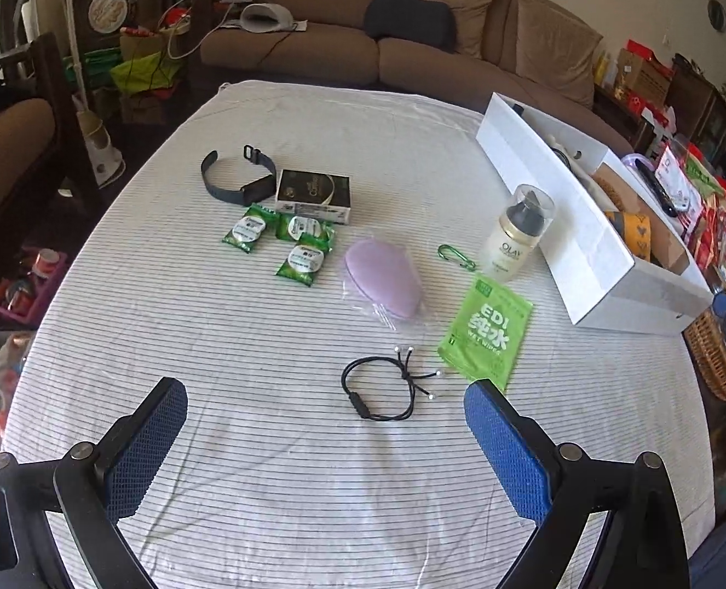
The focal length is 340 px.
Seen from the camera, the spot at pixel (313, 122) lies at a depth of 18 in.
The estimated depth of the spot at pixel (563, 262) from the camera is 13 in.
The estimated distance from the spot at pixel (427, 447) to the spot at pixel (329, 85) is 43 in.
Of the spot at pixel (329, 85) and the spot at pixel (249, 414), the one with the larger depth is the spot at pixel (329, 85).
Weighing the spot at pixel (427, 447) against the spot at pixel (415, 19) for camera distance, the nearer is the spot at pixel (427, 447).
